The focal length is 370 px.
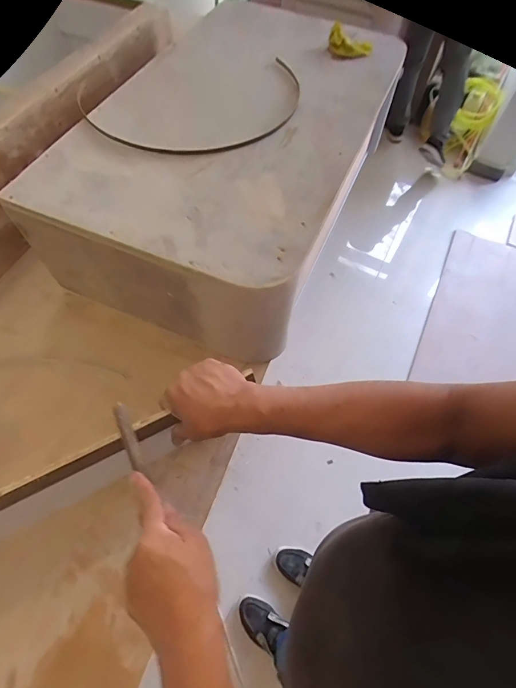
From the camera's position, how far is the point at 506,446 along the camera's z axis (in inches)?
12.72

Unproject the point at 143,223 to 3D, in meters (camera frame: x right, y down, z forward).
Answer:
(-0.178, -0.187, 0.579)

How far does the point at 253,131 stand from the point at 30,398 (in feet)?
2.138

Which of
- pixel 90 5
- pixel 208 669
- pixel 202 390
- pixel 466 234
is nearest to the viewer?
pixel 208 669

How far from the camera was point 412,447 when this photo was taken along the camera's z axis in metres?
0.364

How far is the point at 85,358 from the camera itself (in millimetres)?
722

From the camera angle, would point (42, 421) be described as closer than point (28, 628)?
No

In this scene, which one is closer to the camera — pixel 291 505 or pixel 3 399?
pixel 3 399

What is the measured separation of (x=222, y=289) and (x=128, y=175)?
0.272 m

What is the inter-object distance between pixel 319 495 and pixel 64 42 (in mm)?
1711

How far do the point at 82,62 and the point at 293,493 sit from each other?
54.30 inches

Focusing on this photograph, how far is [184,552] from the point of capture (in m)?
0.336

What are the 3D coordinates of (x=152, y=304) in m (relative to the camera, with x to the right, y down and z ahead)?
(-0.193, -0.072, 0.675)

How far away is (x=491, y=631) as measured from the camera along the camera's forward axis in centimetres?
22.1

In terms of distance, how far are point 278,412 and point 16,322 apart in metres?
0.659

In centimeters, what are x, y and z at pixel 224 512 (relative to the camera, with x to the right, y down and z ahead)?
(-12.0, 61.6, 132.7)

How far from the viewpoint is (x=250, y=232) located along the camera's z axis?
0.570 metres

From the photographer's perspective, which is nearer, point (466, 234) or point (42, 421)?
point (42, 421)

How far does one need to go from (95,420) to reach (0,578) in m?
0.256

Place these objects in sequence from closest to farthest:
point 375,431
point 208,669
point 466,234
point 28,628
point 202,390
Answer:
point 208,669, point 375,431, point 202,390, point 28,628, point 466,234

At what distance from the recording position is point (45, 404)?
0.682 meters

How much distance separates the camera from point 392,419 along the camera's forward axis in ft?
1.198

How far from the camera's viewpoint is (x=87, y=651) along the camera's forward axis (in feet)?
1.623
